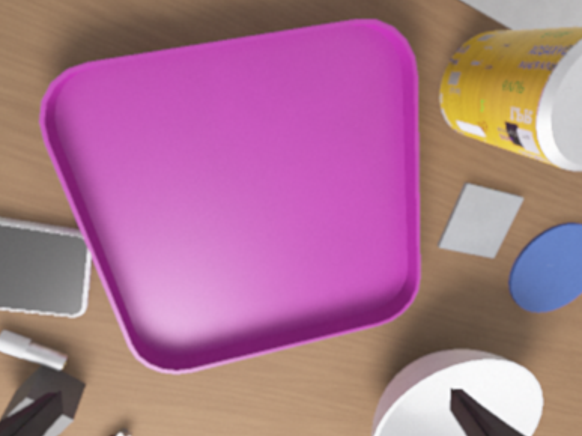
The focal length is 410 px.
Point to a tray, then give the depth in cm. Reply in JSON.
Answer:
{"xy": [245, 188], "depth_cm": 30.9}

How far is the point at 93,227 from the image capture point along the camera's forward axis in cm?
29.7

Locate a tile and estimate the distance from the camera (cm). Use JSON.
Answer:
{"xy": [478, 220], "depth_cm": 35.7}

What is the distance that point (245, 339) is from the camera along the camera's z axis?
359 millimetres

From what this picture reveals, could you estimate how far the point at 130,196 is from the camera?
29.6cm

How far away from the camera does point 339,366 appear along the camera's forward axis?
395mm

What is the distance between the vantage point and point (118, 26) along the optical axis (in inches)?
10.23

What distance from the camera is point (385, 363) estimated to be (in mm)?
405

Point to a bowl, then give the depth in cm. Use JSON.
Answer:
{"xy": [427, 427], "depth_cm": 43.9}

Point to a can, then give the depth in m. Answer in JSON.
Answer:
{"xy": [557, 90], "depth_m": 0.209}

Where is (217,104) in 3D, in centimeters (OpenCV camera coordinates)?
(-5.0, -7.6, 28.4)

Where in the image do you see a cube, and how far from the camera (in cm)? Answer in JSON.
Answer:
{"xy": [41, 385], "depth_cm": 31.6}

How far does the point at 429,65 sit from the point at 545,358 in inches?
13.81

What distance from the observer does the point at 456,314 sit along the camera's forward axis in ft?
1.307

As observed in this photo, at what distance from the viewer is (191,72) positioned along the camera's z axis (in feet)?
0.899

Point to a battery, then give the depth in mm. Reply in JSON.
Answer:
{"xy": [30, 351], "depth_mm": 315}

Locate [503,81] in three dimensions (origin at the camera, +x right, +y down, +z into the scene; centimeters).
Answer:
(12.2, -7.8, 24.2)

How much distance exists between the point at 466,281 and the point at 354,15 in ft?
0.829
